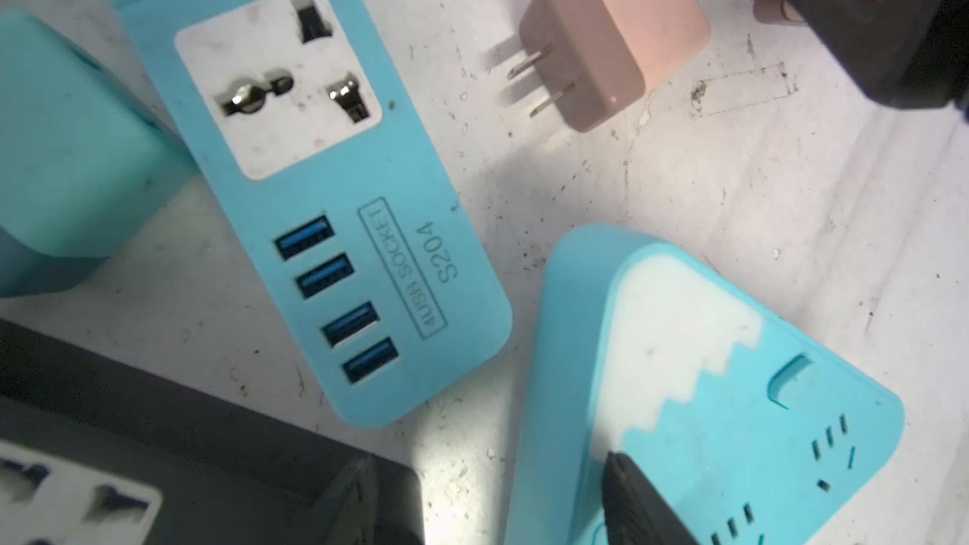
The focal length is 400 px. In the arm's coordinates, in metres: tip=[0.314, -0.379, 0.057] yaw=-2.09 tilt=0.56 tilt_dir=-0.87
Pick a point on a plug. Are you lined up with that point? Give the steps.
Plug: pixel (611, 27)
Going straight down, the gripper lands at: (464, 422)
Error right in the image ≈ 0.038 m
Error up in the image ≈ 0.111 m
Image right, in the arm's axes = (cos(yaw), sin(yaw)) = (cos(-2.09), sin(-2.09)) = (-0.496, -0.868)
Image up, in the arm's axes = (-sin(yaw), cos(yaw)) = (0.868, -0.496)
Move = error right × image right + error up × image up = 0.038 × (-0.496, -0.868) + 0.111 × (0.868, -0.496) = (0.077, -0.088) m
Goal = tip + move = (0.314, -0.379) + (0.077, -0.088) = (0.391, -0.467) m
Length of the move = √(0.077² + (-0.088)²) = 0.117 m
Lined up (within 0.02 m)? 0.117 ≥ 0.02, so no
